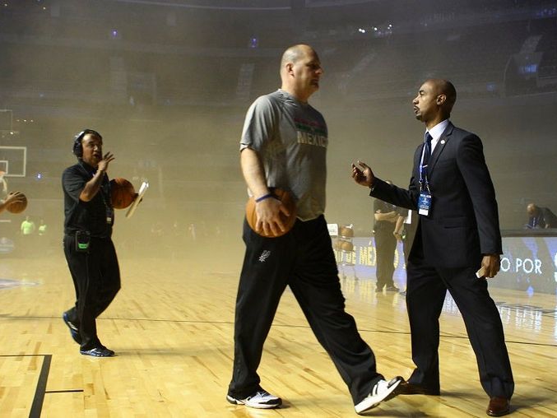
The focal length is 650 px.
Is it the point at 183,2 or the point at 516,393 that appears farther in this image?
the point at 183,2

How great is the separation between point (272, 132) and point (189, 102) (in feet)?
88.2

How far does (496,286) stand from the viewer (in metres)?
11.3

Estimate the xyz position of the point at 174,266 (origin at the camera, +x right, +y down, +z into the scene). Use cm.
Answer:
(-295, 162, 1825)

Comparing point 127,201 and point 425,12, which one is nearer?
point 127,201

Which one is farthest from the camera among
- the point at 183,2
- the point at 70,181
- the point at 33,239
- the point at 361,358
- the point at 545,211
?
the point at 183,2

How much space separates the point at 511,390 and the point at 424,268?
27.6 inches

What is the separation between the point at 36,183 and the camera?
92.0 feet

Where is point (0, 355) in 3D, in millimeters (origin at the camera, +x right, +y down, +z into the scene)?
(-1962, 1031, 4483)

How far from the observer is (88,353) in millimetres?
4478

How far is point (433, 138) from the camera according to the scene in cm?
342

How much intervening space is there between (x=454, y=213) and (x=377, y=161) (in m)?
24.2

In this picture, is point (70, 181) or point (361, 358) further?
point (70, 181)

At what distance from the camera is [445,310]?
25.9 feet

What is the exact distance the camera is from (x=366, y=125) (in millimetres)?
27433

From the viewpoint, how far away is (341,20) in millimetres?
28361

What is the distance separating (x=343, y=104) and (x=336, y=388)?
78.6 ft

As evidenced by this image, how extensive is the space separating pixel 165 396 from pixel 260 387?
562 mm

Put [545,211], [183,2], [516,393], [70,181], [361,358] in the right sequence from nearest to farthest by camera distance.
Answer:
[361,358] → [516,393] → [70,181] → [545,211] → [183,2]

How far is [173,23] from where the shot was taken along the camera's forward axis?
100 ft

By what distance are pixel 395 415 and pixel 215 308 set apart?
16.9ft

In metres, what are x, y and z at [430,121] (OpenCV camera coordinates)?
(0.80, -0.46, 3.42)

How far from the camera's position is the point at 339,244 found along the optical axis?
1368cm
